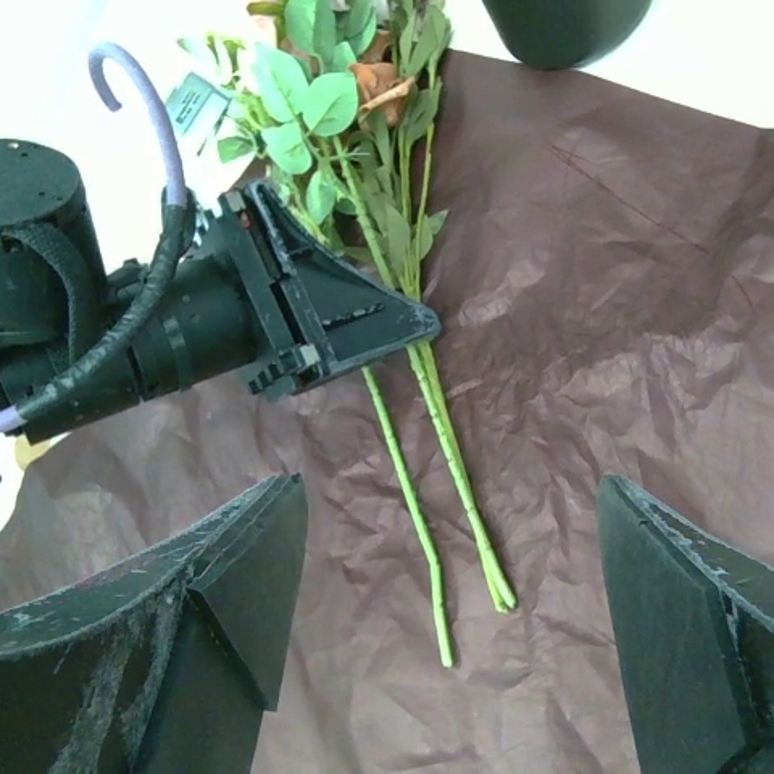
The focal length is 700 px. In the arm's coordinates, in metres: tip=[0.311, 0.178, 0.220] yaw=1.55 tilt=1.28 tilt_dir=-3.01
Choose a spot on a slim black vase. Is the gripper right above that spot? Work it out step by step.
Slim black vase: at (557, 33)
Where the gripper would land: (651, 582)
Error right in the picture ~ -0.015 m
Error up in the picture ~ 0.302 m
Picture right, in the arm's axes = (cos(yaw), sin(yaw)) = (cos(1.55), sin(1.55)) = (0.021, 1.000)
Picture up, in the arm's axes = (-sin(yaw), cos(yaw)) = (-1.000, 0.021)
Move = error right * picture right + error up * picture up = -0.015 * (0.021, 1.000) + 0.302 * (-1.000, 0.021) = (-0.302, -0.009) m
Goal = tip + move = (0.311, 0.178) + (-0.302, -0.009) = (0.009, 0.169) m
Distance to move = sqrt((-0.302)**2 + (-0.009)**2) = 0.302 m
Lined up (within 0.02 m)? 0.302 >= 0.02, so no
